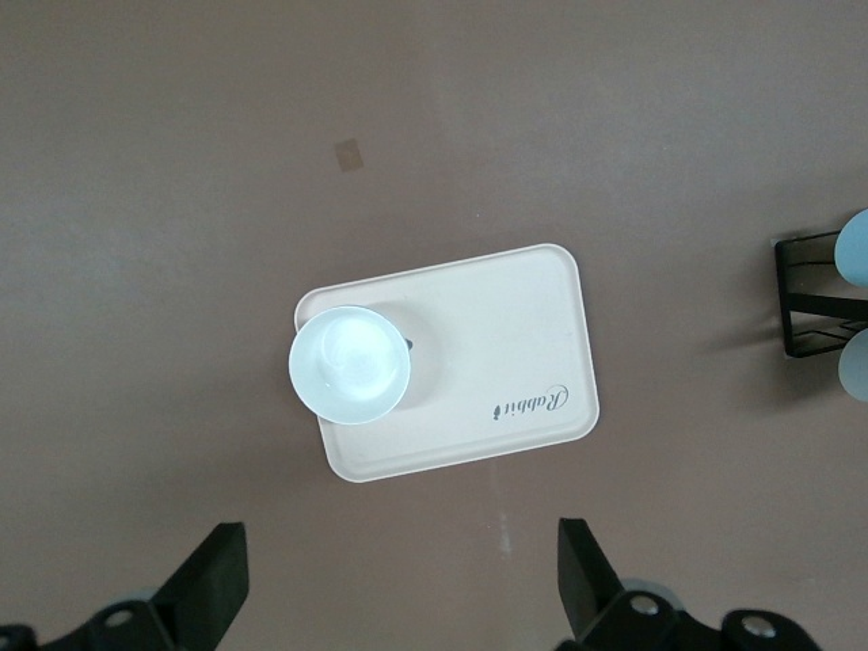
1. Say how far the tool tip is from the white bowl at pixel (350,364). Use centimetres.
40.3
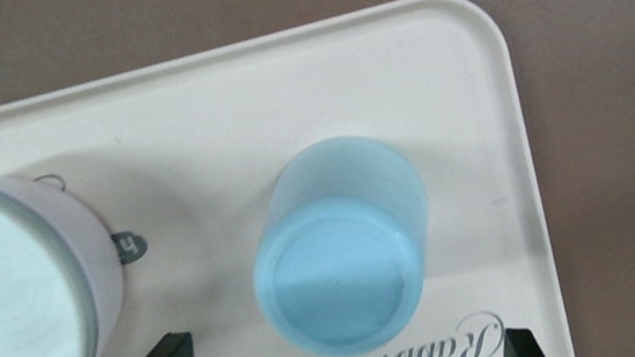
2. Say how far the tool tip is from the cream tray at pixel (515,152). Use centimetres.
12.5
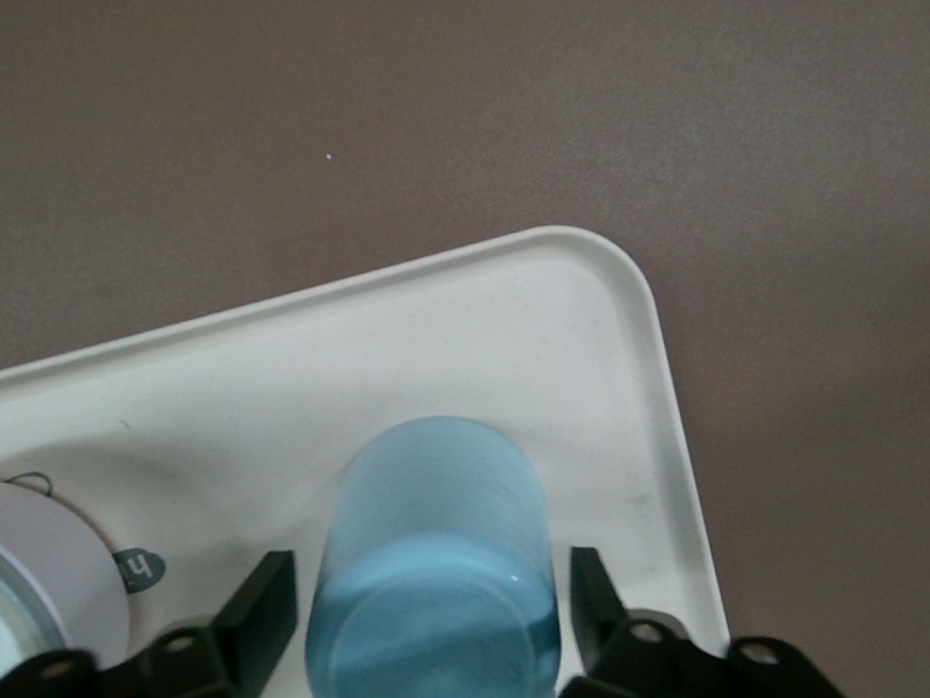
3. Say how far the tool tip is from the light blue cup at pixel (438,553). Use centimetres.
5.1
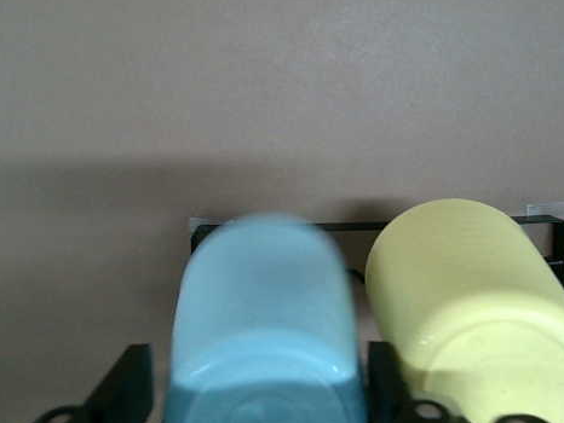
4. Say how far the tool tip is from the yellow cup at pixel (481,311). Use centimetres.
7.6
